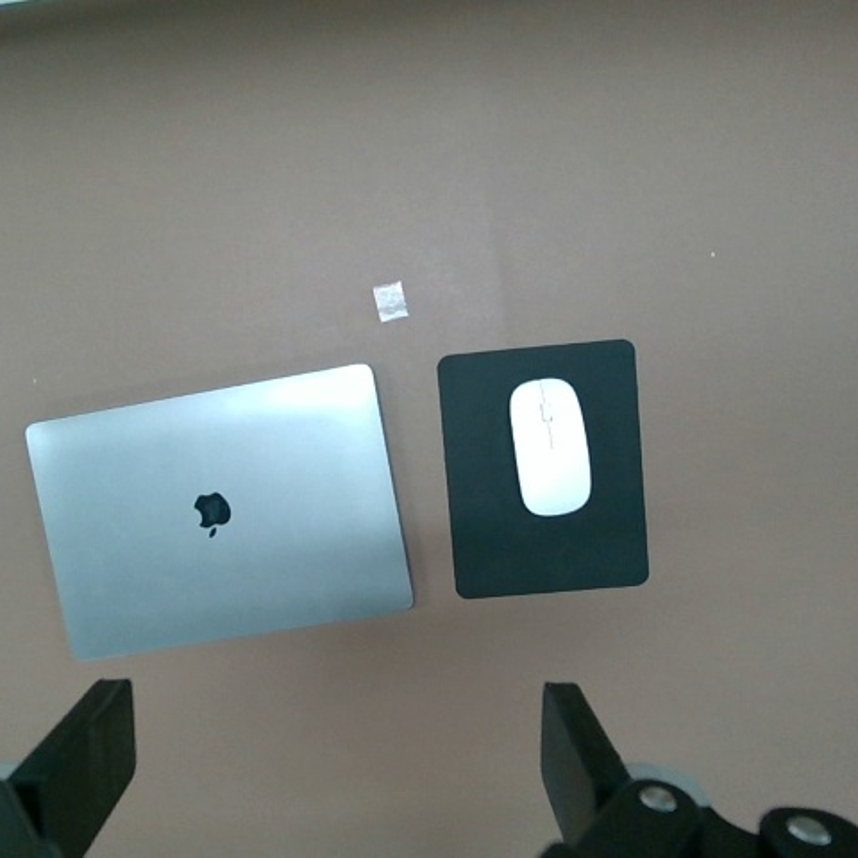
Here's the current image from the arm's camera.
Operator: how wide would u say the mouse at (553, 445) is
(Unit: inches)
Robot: Something like 2.3 in.
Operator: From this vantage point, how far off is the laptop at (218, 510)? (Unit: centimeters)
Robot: 58.5 cm or so.
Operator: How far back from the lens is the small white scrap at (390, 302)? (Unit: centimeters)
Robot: It's about 57.6 cm away.
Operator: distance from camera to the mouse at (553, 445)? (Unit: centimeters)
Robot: About 57.7 cm from the camera.
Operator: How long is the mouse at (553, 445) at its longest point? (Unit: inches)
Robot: Somewhere around 4.5 in.
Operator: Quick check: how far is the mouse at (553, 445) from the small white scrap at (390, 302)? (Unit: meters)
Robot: Somewhere around 0.180 m.
